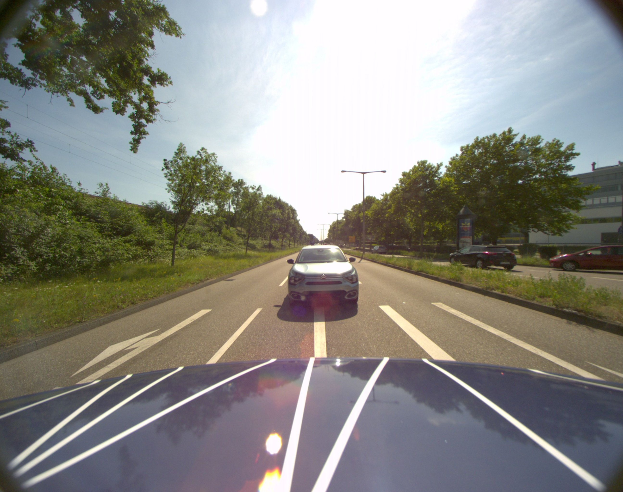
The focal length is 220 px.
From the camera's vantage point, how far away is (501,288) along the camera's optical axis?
617 centimetres

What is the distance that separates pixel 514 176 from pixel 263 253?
33628mm

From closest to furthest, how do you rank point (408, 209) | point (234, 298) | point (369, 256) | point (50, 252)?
point (234, 298) → point (50, 252) → point (369, 256) → point (408, 209)

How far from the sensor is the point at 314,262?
716cm

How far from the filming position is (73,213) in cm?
1347

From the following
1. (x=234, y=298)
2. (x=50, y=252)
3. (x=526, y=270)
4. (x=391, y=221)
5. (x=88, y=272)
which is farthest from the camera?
(x=391, y=221)

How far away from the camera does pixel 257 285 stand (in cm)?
952

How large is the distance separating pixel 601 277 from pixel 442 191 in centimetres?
2071

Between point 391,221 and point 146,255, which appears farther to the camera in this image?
point 391,221

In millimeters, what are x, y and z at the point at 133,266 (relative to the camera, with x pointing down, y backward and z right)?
(1019, -12328, -10110)

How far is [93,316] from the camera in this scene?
497cm

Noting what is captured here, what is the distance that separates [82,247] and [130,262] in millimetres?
2295

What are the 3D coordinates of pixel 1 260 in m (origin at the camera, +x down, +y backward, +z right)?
(0.46, -8.17, -11.64)

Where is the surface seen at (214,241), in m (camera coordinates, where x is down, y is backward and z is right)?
(-0.75, -24.99, -11.21)

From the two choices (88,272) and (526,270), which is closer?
(88,272)

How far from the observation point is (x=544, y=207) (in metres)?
25.0

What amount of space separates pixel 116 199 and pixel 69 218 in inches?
192

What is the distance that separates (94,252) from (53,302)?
6275 mm

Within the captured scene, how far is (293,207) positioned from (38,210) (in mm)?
47081

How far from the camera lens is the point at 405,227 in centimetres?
4630

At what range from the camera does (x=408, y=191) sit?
3040 centimetres

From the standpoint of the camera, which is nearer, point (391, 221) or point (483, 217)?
point (483, 217)

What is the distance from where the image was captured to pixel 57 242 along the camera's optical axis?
9915 mm
